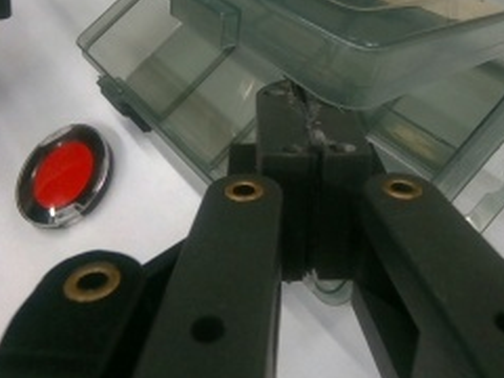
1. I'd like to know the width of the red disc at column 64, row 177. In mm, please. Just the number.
40
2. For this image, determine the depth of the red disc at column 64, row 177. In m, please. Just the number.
0.253
